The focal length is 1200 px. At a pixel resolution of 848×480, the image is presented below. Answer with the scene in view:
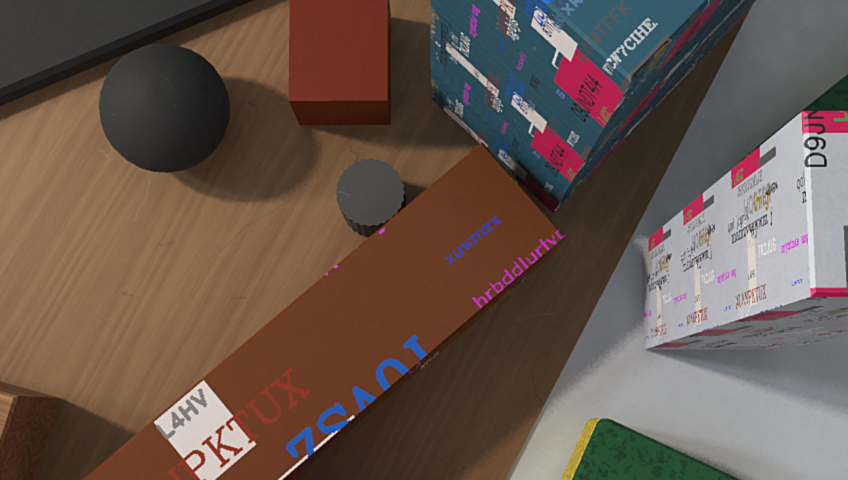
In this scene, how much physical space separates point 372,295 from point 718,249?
4.54 inches

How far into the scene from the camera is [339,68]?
39.0cm

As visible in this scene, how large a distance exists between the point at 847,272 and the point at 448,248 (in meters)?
0.16

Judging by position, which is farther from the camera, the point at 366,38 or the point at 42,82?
the point at 42,82

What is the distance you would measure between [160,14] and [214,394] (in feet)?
0.45

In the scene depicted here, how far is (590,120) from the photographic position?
296 millimetres

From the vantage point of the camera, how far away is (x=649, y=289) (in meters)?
0.40

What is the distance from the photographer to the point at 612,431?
37.3 cm

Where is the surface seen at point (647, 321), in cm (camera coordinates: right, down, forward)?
(7.5, 2.7, 40.3)

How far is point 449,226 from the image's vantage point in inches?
14.81

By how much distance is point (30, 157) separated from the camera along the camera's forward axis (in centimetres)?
42.0

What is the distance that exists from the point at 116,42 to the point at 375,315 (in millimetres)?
137

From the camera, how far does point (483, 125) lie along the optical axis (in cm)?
39.1

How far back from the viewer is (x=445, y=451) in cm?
40.5

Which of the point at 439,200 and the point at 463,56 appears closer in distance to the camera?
the point at 463,56

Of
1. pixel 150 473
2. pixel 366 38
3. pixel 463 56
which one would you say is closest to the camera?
pixel 463 56

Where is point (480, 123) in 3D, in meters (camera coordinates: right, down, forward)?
(0.018, -0.038, 0.392)
